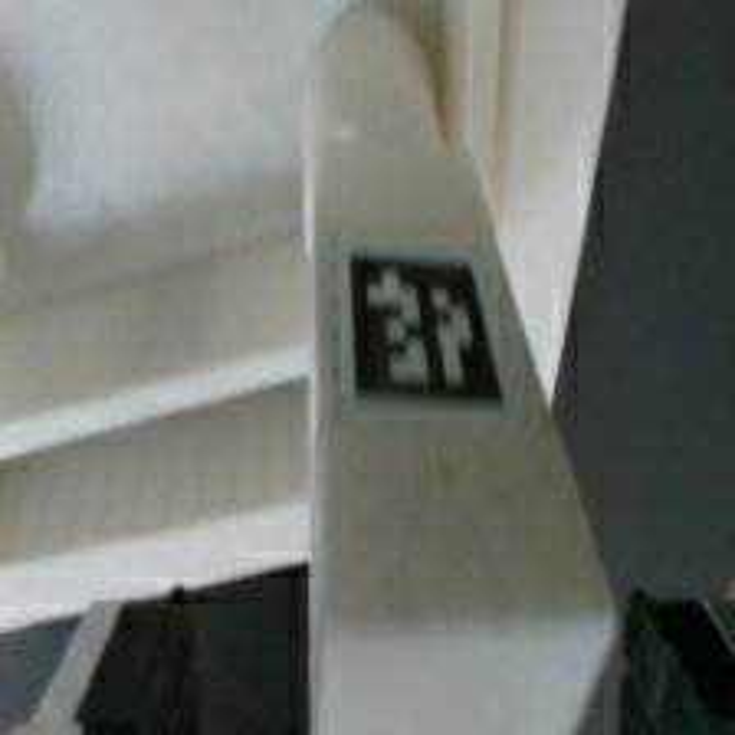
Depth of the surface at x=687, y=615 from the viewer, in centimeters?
Approximately 7.8 centimeters.
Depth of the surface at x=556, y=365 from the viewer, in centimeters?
Approximately 14.2 centimeters.
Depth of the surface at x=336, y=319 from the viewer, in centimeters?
Approximately 7.5 centimeters.
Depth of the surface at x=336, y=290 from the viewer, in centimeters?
Approximately 7.8 centimeters.
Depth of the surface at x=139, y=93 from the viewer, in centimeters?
Approximately 12.1 centimeters.
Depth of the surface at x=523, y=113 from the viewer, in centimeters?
Approximately 10.6 centimeters.
